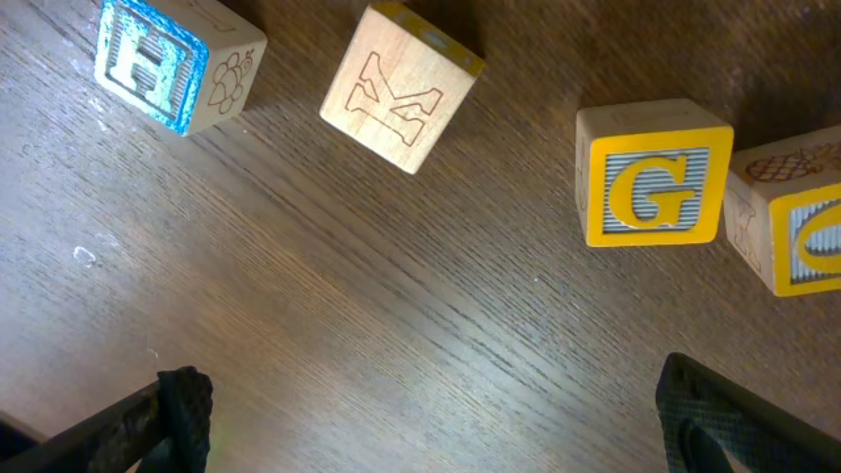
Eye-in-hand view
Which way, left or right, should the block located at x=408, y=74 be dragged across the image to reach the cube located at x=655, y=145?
right
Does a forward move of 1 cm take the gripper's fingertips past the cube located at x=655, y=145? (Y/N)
N
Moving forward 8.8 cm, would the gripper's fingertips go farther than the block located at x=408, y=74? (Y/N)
Y
